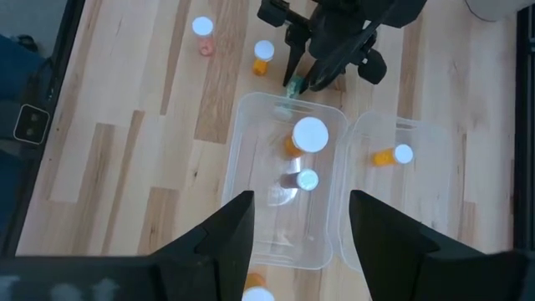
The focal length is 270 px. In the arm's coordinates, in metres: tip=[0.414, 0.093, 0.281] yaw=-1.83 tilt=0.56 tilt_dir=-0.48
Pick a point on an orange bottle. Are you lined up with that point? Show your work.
Orange bottle: at (308, 137)
Where the gripper would land: (248, 201)
Gap right in the image: about 0.068 m
Gap up in the image: about 0.078 m
Image right, in the arm's axes = (cos(yaw), sin(yaw)) = (cos(-1.83), sin(-1.83)) = (-0.256, -0.967)
Image up, in the arm's axes = (-sin(yaw), cos(yaw)) = (0.967, -0.256)
Move = gap right * image right + gap up * image up = 0.068 * (-0.256, -0.967) + 0.078 * (0.967, -0.256) = (0.058, -0.086) m
Goal = tip + move = (0.414, 0.093) + (0.058, -0.086) = (0.472, 0.007) m
Distance to move = sqrt(0.058^2 + (-0.086)^2) = 0.104 m
Lined up (within 0.02 m)? 0.104 >= 0.02, so no
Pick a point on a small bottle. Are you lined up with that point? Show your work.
Small bottle: at (305, 181)
Where the gripper would land: (248, 201)
Gap right in the image: about 0.065 m
Gap up in the image: about 0.025 m
Image right, in the arm's axes = (cos(yaw), sin(yaw)) = (cos(-1.83), sin(-1.83)) = (-0.256, -0.967)
Image up, in the arm's axes = (-sin(yaw), cos(yaw)) = (0.967, -0.256)
Move = gap right * image right + gap up * image up = 0.065 * (-0.256, -0.967) + 0.025 * (0.967, -0.256) = (0.008, -0.069) m
Goal = tip + move = (0.414, 0.093) + (0.008, -0.069) = (0.422, 0.024) m
Distance to move = sqrt(0.008^2 + (-0.069)^2) = 0.069 m
Lined up (within 0.02 m)? 0.069 >= 0.02, so no
